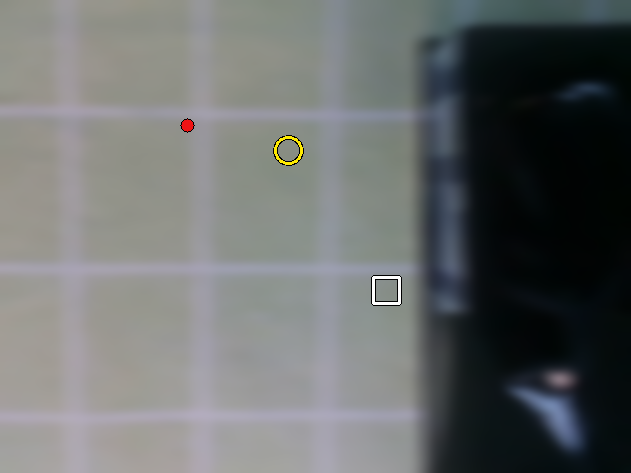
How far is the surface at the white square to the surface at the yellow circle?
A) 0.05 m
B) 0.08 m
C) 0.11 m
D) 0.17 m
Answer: A
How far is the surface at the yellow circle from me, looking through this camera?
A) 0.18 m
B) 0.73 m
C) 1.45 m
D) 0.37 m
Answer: A
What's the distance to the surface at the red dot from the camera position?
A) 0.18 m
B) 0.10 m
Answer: A
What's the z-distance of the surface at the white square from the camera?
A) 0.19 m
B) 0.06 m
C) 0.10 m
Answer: A
